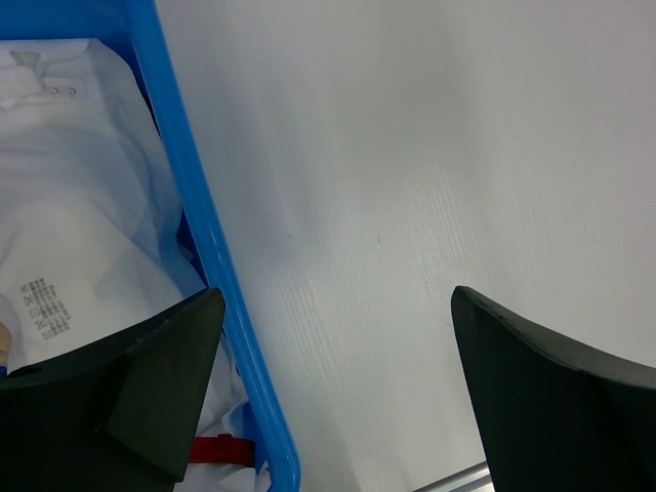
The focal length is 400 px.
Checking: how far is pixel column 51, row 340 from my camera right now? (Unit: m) 0.267 m
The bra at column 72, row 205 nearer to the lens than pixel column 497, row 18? yes
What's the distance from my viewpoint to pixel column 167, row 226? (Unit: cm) 31.1 cm
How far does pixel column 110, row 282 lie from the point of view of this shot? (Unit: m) 0.277 m
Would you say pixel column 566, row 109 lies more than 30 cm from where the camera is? yes
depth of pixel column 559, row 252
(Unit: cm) 43.0 cm
